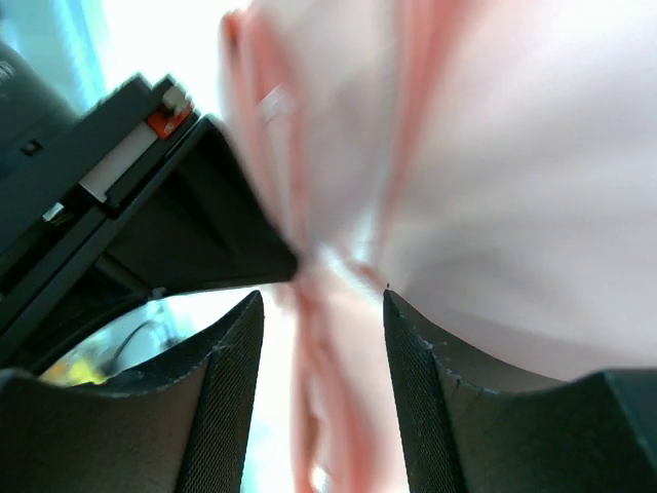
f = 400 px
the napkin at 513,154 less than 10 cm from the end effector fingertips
Yes.
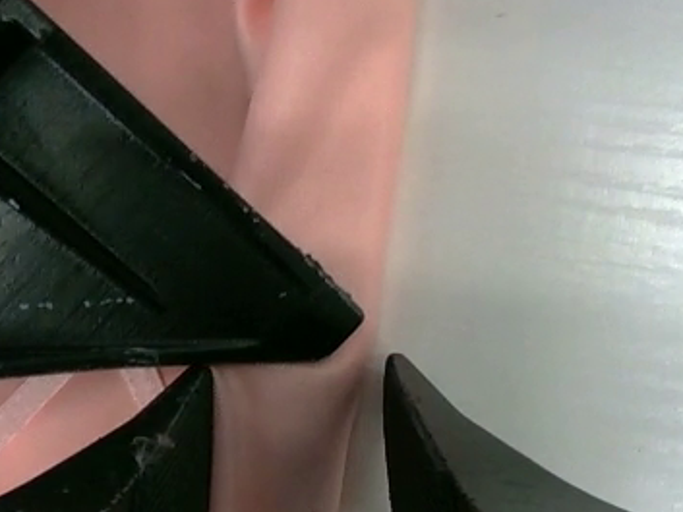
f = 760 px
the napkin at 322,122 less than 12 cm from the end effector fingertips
Yes.
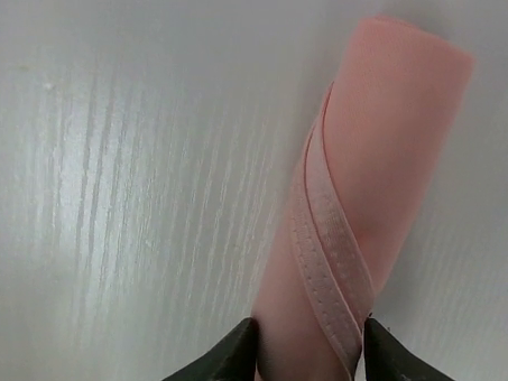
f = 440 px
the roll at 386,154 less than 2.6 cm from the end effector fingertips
No.
